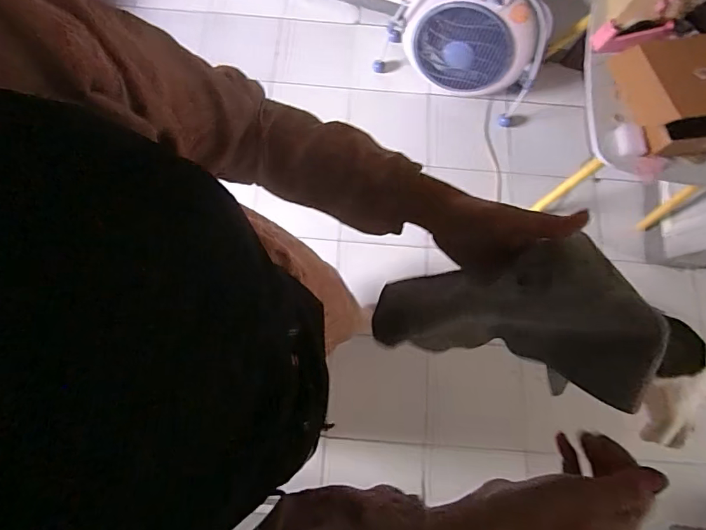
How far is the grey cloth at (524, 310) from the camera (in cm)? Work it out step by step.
Edge pixels: (386, 284), (661, 363)
Physical span ~ 23.7 cm
Apparent span = sqrt((661 - 386)**2 + (363 - 284)**2) = 286 px
Focal length ~ 440 px
Depth = focal length * physical span / apparent span = 440 * 23.7 / 286 = 36.5 cm
